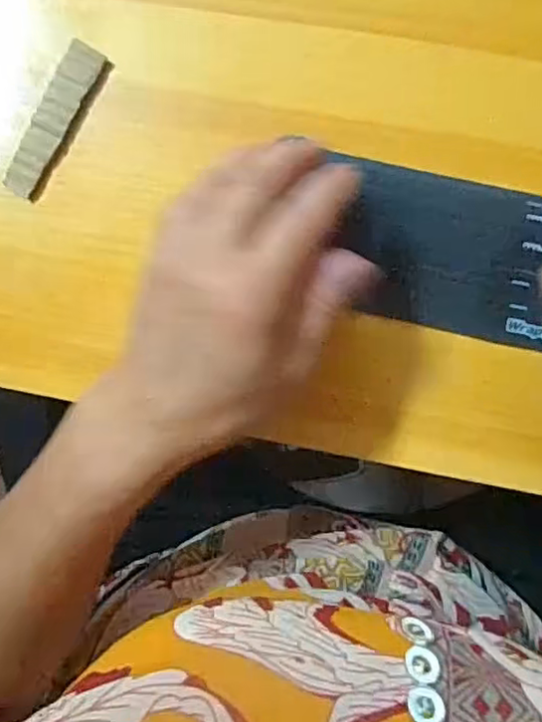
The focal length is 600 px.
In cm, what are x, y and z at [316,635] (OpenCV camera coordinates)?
(1.6, 9.5, 22.8)

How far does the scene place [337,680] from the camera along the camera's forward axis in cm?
21.6

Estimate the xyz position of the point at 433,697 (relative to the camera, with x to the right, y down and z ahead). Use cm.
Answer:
(5.3, 10.8, 21.6)

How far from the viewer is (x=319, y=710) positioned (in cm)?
20.9

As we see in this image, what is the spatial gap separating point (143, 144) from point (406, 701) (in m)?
0.27

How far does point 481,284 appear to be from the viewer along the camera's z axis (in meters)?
0.30

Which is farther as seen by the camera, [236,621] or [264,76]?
[264,76]

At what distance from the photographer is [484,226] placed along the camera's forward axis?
300 mm

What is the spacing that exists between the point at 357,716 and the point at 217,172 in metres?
0.20

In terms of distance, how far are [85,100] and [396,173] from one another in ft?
0.56

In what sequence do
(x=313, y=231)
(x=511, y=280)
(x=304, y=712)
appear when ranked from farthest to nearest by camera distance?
(x=511, y=280), (x=313, y=231), (x=304, y=712)

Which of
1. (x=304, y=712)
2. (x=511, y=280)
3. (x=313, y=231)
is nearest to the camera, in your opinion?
(x=304, y=712)

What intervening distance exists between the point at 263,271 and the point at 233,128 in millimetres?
129

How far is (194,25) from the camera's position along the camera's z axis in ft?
1.00

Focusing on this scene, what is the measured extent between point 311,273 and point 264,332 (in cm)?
3.2

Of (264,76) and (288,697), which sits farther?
(264,76)

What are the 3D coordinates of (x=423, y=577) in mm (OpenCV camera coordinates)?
(80, 111, 338)

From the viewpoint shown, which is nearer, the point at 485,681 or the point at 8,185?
the point at 485,681

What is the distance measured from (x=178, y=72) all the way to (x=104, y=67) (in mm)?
39

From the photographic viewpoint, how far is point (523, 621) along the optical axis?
375 millimetres

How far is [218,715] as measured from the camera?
200 mm

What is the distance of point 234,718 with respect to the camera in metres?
0.20

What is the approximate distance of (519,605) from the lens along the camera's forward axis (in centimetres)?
38.1
